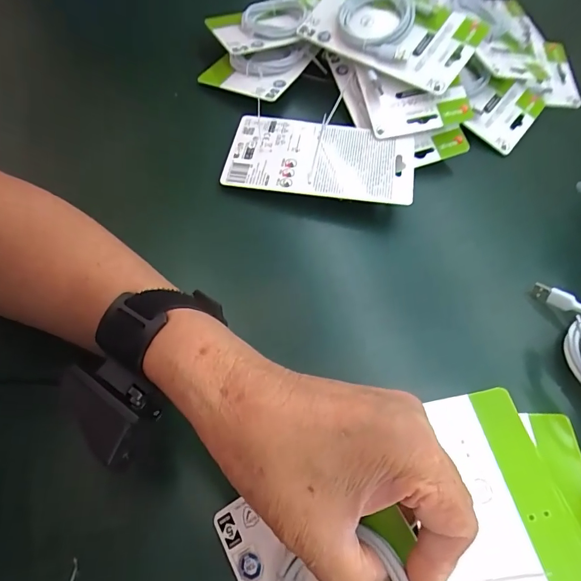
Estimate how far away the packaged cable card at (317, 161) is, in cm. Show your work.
Opposite edges: (229, 150), (413, 172)
True span ≈ 17.8 cm
Span in the image = √((413 - 229)² + (172 - 150)²) = 185 px
Focal length ≈ 420 px
Depth = focal length · true span / span in the image = 420 · 17.8 / 185 = 40.4 cm
